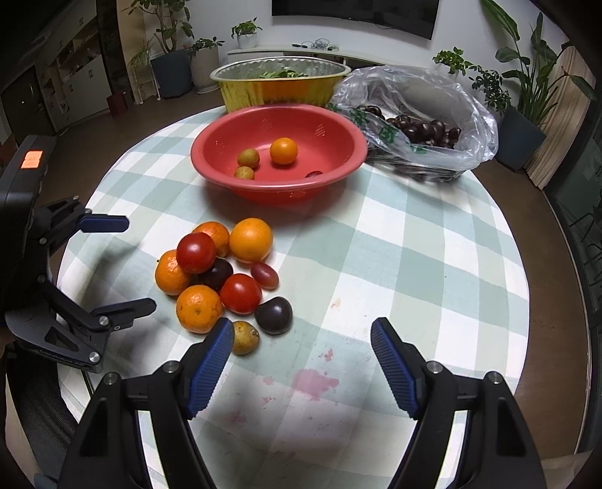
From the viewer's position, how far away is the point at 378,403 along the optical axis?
0.147 meters

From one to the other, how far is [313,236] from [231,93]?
0.270 metres

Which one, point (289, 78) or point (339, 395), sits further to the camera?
point (289, 78)

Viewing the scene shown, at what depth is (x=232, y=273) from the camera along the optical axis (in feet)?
0.608

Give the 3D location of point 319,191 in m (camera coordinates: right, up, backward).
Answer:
(0.019, 0.075, -0.238)

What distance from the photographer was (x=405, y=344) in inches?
3.47

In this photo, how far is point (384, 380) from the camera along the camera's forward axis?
15.7 cm

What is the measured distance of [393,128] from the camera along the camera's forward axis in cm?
23.6

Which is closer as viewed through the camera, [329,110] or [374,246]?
[374,246]

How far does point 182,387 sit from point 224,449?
0.371 feet

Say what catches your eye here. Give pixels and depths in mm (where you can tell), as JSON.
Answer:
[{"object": "red bowl", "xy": [279, 176]}, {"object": "checked cloth", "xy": [395, 263], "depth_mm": 213}, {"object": "gold foil pan", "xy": [278, 85], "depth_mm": 247}, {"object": "clear bag", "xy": [418, 120]}]

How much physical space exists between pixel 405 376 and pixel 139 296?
226 mm

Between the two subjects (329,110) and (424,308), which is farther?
(329,110)

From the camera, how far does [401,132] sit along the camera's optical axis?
0.232m

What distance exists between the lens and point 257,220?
192 mm

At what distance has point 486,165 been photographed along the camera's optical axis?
1.268 m

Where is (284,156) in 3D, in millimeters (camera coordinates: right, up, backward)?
(-21, 128, -261)

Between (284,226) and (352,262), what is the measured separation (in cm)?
7.7
